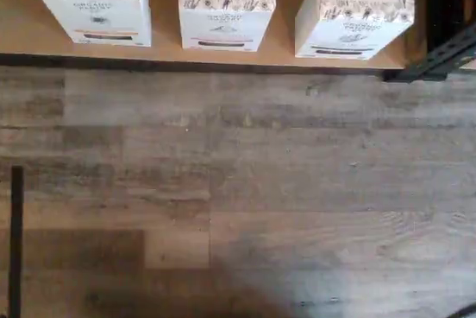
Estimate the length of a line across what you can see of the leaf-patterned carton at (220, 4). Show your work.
Real size ≈ 12.1 cm
Edge pixels: (178, 3), (275, 7)
Apparent size = √((275 − 178)² + (7 − 3)²) = 97 px
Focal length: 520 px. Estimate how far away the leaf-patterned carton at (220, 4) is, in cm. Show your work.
Distance from the camera = focal length × real size ÷ apparent size = 520 × 12.1 ÷ 97 = 64.9 cm
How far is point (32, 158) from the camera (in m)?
0.86
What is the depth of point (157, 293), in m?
0.85
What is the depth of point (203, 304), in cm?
85.6
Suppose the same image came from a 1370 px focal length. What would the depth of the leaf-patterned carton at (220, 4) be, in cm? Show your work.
Distance from the camera = focal length × real size ÷ apparent size = 1370 × 12.1 ÷ 97 = 170.9 cm
